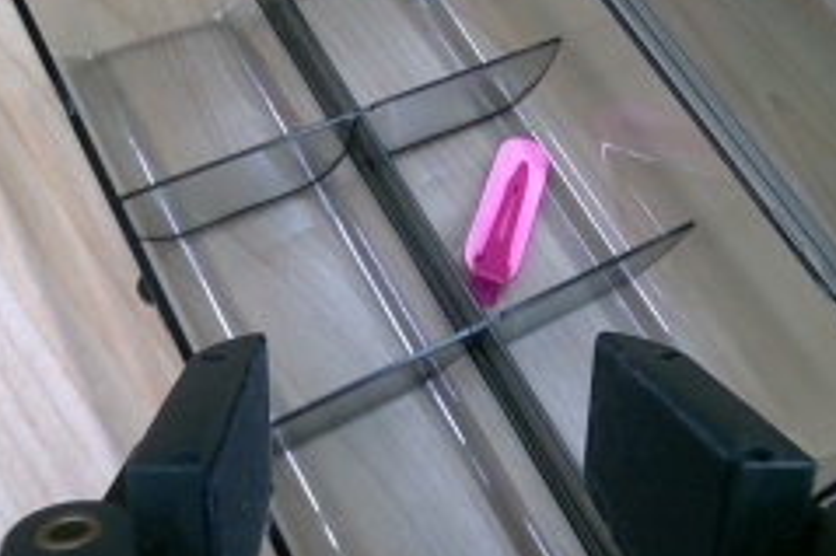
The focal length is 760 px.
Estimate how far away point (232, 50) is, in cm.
21.1
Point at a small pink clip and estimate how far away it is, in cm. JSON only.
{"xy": [508, 218], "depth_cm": 19.6}
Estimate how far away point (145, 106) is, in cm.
20.2
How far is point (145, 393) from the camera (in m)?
0.18
